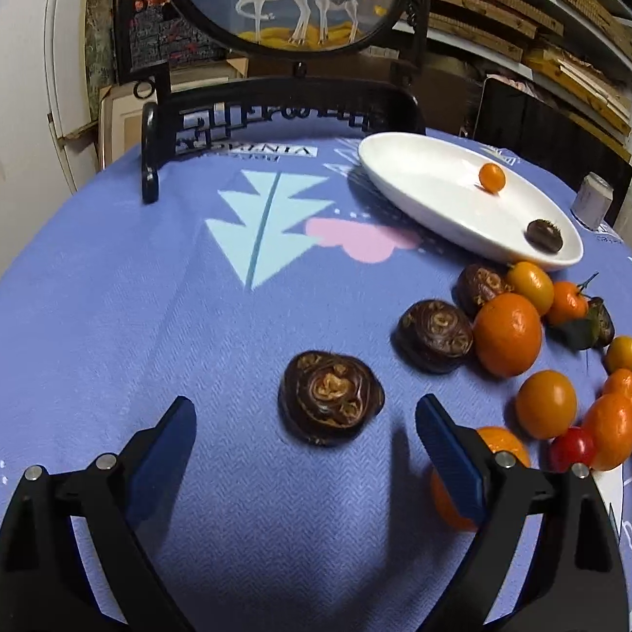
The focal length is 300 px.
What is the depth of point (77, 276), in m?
0.17
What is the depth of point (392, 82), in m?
0.32
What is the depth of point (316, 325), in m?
0.16
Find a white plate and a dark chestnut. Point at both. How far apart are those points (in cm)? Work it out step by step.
White plate: pixel (429, 176), depth ≈ 29.3 cm
Dark chestnut: pixel (329, 394), depth ≈ 11.1 cm
Gap in the image plane ≈ 22.9 cm
Depth gap = 29.3 − 11.1 = 18.2 cm
Total distance = √(gap in the image plane² + depth gap²) = √(22.9² + 18.2²) = 29.3 cm
